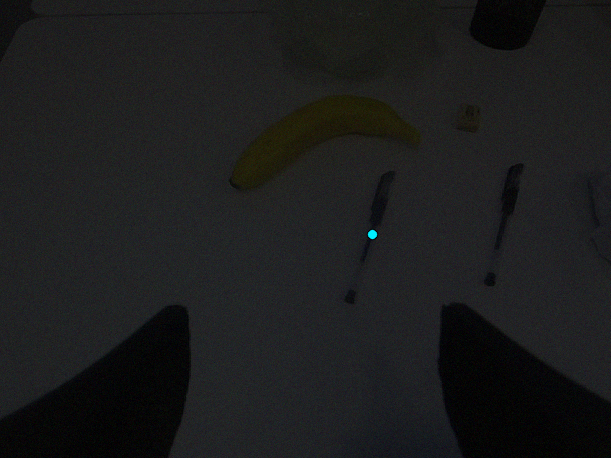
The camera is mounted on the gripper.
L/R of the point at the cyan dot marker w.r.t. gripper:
right
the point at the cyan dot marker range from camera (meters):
0.420
